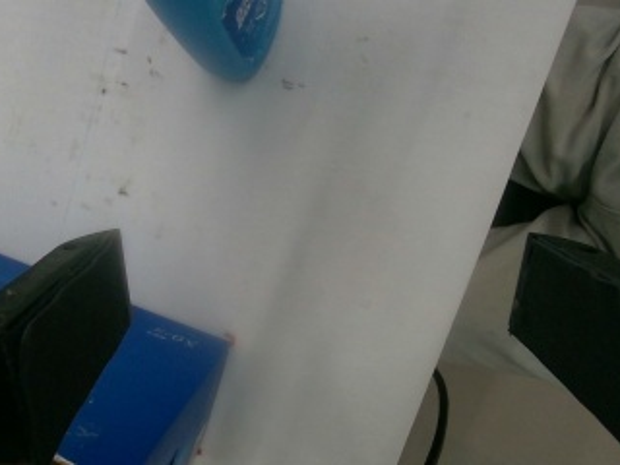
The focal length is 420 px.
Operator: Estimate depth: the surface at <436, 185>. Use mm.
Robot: 296
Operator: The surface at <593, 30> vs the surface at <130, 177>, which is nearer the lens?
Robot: surface at <130, 177>
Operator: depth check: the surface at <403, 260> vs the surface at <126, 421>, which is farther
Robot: surface at <403, 260>
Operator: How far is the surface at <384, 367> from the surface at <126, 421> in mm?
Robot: 183
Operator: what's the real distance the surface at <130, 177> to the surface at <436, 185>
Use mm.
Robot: 220
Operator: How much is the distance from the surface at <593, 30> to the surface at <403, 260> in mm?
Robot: 339
